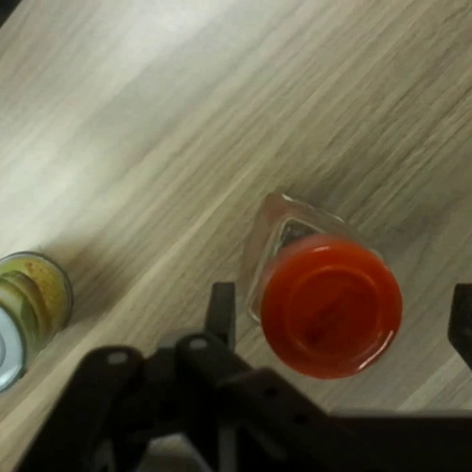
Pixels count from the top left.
Prompt: Which thirds line could the orange lid reach without crossing the centre of the frame: left or right?
[1] right [2] left
Response: [1] right

Prompt: If one sentence says the orange lid is not left of centre and another says the orange lid is not right of centre, which sentence is wrong, the first or the second?
[1] the second [2] the first
Response: [1] the second

